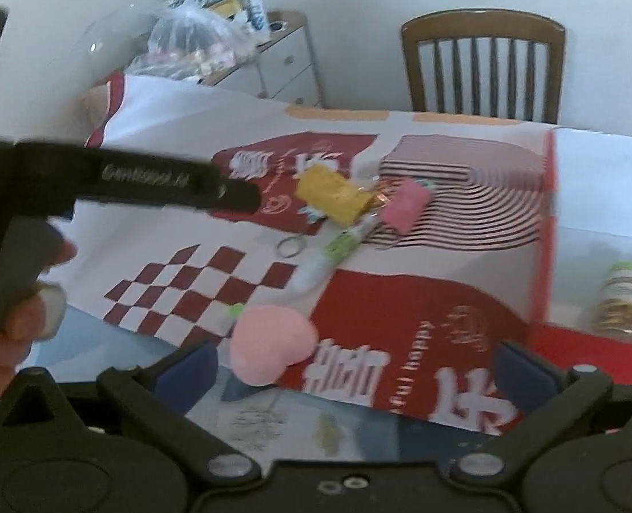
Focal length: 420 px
Guess how far point column 343, row 291 is from the lens. Roughly is fine.

About 0.38 m

how far is point column 19, row 225 from point column 290, row 429 in real life
Roughly is fine.

About 0.23 m

Check which of point column 497, row 201 and point column 290, row 429 is farther from the camera.

Point column 497, row 201

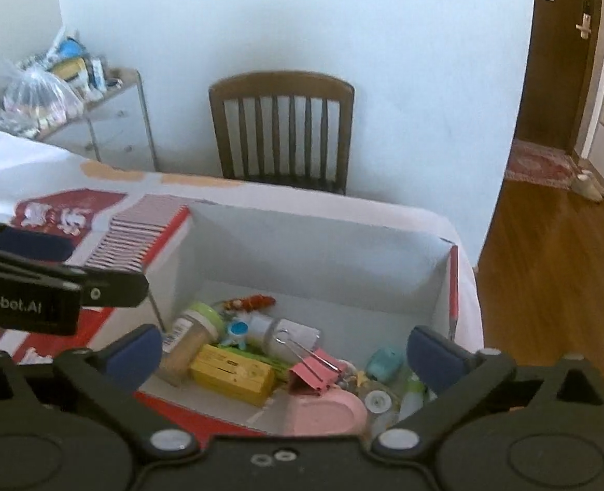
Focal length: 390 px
Guess how far point column 504, row 110 is from the lens. Roughly is fine.

About 1.03 m

how far is point column 504, row 110 from point column 44, row 125 in real life
Roughly is fine.

About 1.36 m

Check which of point column 44, row 125 and point column 131, row 165 is farther from the camera.

Point column 131, row 165

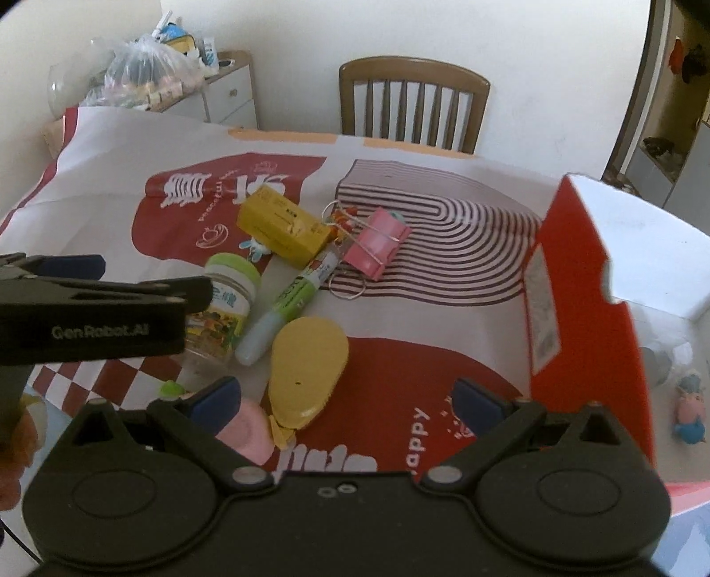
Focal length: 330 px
Guess how far point column 163, row 239 is from the lens. Roughly is fine.

About 0.30 m

how far is point column 396, row 375 from point column 380, row 526 in real life
Roughly is fine.

About 0.17 m

Check which of point column 181, row 130 and point column 222, row 203 is farther from the camera.

Point column 181, row 130

